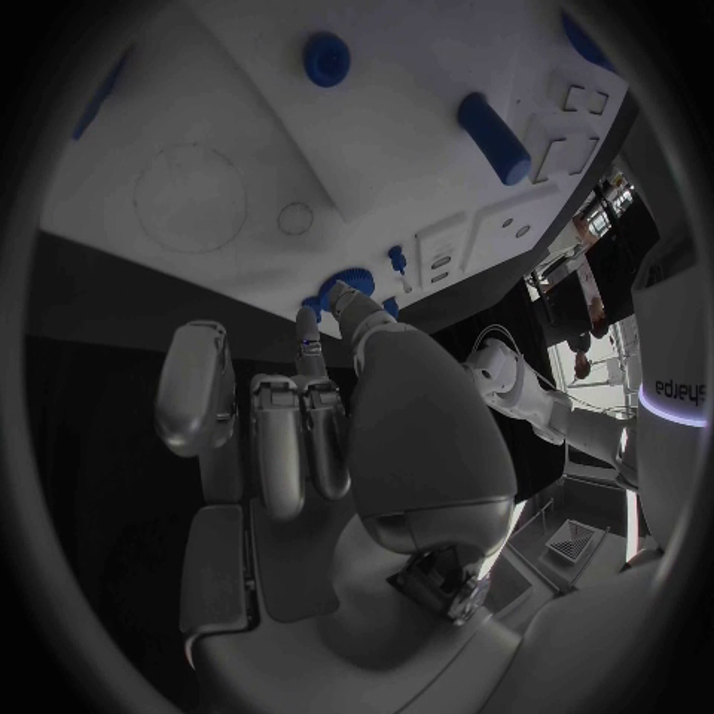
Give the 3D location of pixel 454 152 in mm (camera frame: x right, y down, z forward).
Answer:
(55, -89, 78)

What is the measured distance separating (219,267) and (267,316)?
0.092 m

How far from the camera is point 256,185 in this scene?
0.082 m

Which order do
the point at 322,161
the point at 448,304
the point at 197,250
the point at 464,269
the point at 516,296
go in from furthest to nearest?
the point at 516,296 > the point at 448,304 > the point at 464,269 > the point at 197,250 > the point at 322,161

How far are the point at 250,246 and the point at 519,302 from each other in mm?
1786

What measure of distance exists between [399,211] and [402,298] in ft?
0.542

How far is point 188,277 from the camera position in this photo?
111 millimetres

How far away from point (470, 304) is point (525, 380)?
0.224 metres

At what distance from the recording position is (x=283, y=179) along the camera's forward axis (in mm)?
85

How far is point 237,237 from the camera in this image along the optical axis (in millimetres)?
104

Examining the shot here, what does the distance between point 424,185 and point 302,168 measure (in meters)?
0.071

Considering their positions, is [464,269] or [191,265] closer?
[191,265]

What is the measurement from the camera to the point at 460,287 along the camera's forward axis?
13.13 inches

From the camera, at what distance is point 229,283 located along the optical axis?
0.450ft

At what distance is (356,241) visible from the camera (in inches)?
5.94

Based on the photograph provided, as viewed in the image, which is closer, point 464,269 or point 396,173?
point 396,173

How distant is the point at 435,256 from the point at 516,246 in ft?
0.530

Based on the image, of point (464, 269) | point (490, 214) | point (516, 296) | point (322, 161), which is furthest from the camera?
point (516, 296)

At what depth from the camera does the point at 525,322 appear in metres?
1.188

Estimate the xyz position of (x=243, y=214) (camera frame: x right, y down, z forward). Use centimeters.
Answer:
(-6.2, -6.5, 9.3)

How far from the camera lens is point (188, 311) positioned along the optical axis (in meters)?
0.143

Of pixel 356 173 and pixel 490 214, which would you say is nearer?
pixel 356 173

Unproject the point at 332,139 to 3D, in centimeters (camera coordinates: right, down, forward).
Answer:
(-0.8, -7.3, 6.4)
